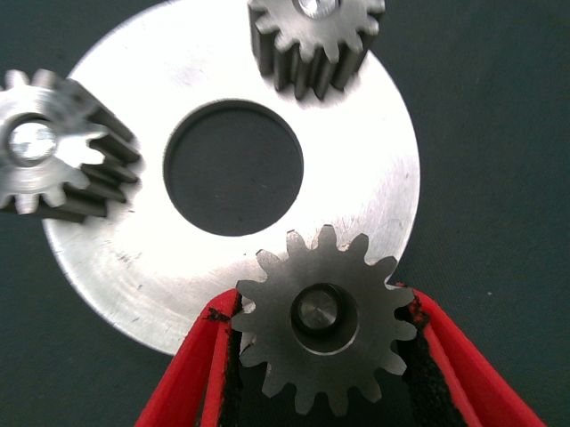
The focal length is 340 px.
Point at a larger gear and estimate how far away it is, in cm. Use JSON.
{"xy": [323, 324], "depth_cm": 8.5}
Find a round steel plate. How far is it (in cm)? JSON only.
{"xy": [145, 267], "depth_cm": 12.1}
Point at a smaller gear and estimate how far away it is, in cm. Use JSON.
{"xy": [66, 150], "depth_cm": 9.7}
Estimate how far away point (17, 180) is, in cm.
9.4
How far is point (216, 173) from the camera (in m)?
0.131
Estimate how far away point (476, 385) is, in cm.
6.4
